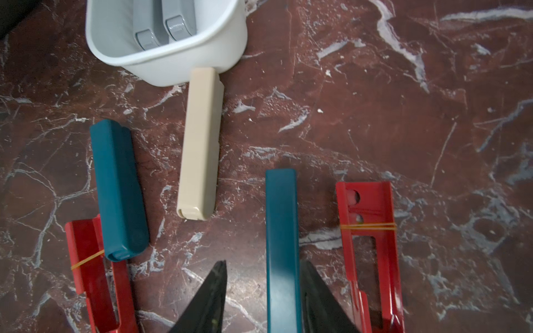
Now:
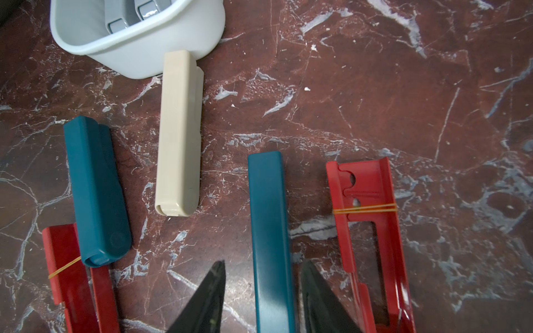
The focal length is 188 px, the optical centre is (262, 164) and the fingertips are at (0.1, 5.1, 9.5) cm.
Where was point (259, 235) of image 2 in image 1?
[273, 242]
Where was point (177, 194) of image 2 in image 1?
[198, 200]
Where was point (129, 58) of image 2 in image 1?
[157, 70]
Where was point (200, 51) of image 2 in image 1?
[223, 67]
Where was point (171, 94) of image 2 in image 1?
[196, 107]
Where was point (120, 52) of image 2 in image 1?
[151, 65]
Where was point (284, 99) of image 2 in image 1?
[298, 118]
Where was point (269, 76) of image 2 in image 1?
[285, 95]
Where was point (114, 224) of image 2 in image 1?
[135, 223]
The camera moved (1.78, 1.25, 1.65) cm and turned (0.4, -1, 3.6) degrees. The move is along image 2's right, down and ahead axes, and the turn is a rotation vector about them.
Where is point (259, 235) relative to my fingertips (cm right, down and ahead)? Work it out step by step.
In image 1: (273, 242)
Lens distortion: small
With the camera's turn undone = (273, 242) rotated by (-0.4, 1, -3.6) degrees = (281, 243)
Shift in x = 281 - 259 = 22 px
Pixels from centre = 281 - 262 = 19 px
Depth = (focal length * move right - pixels from centre * move ahead) / shift = (188 * 1.78 - 19 * 1.65) / 22 = (334.64 - 31.35) / 22 = 303.29 / 22 = 13.8 cm
Right of the camera ≈ -0.2 cm
Down from the camera ≈ 4.9 cm
Offset = (right, down, depth) - fingertips = (-0.2, 4.9, 13.8) - (0.1, 5.1, 9.5) = (-0.3, -0.2, 4.3) cm
Between the fingers? no
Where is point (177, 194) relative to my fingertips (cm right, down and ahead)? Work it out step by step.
In image 1: (198, 200)
Lens distortion: small
With the camera's turn undone = (198, 200) rotated by (-0.4, 1, -3.6) degrees = (204, 205)
Shift in x = 204 - 177 = 27 px
Pixels from centre = 204 - 262 = -58 px
Depth = (focal length * move right - pixels from centre * move ahead) / shift = (188 * 1.78 - (-58) * 1.65) / 27 = (334.64 - (-95.7)) / 27 = 430.34 / 27 = 15.9 cm
Right of the camera ≈ -7.3 cm
Down from the camera ≈ 2.4 cm
Offset = (right, down, depth) - fingertips = (-7.3, 2.4, 15.9) - (0.1, 5.1, 9.5) = (-7.4, -2.7, 6.4) cm
Between the fingers? no
